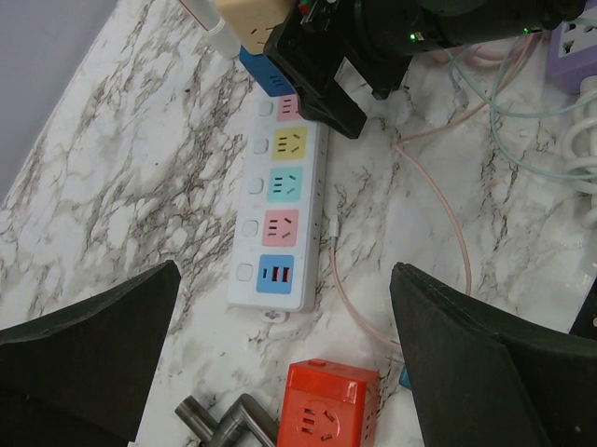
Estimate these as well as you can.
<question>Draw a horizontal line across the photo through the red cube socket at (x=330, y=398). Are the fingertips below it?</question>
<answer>no</answer>
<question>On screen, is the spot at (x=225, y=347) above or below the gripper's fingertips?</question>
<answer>below</answer>
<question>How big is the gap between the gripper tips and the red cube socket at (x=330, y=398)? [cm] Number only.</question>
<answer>14.5</answer>
